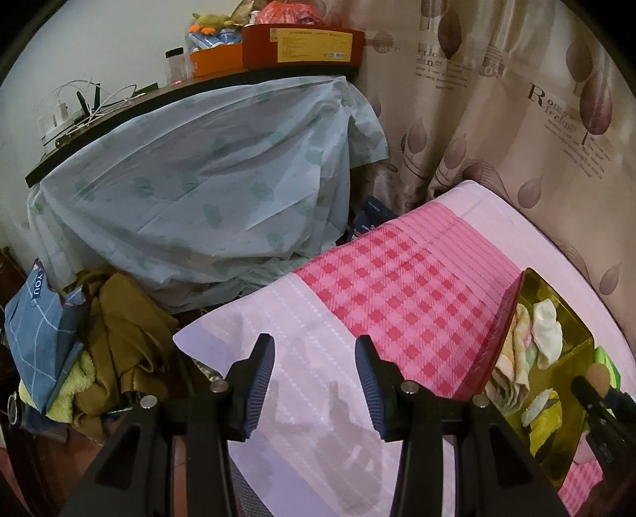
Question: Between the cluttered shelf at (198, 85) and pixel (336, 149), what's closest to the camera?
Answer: the cluttered shelf at (198, 85)

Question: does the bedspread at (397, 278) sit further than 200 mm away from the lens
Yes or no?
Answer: yes

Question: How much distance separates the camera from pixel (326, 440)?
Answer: roughly 165 mm

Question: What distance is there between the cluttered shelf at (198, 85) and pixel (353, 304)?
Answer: roughly 533 mm

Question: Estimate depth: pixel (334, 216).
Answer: roughly 836 mm

